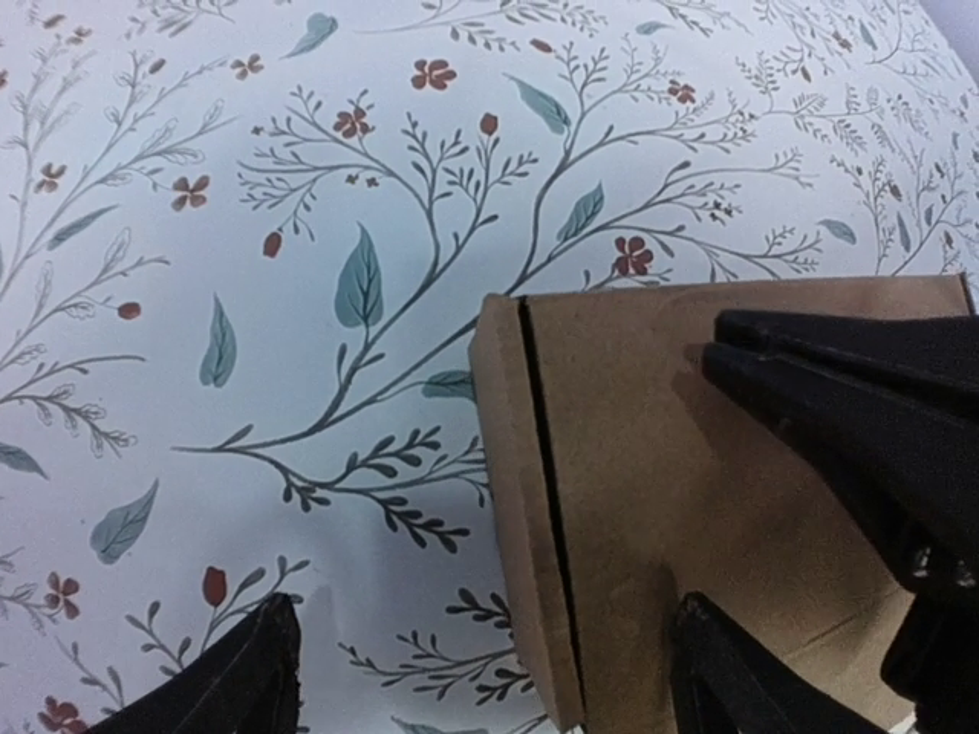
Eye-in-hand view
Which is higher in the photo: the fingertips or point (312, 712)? The fingertips are higher in the photo.
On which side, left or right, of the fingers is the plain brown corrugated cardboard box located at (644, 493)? With the gripper as reference, the plain brown corrugated cardboard box sits to the right.
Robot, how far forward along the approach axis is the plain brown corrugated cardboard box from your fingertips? Counting only the direction the gripper points, the plain brown corrugated cardboard box is ahead of the jaw tips by 0.016 meters.
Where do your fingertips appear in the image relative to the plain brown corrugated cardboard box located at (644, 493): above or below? In the image, the fingertips are below the plain brown corrugated cardboard box located at (644, 493).
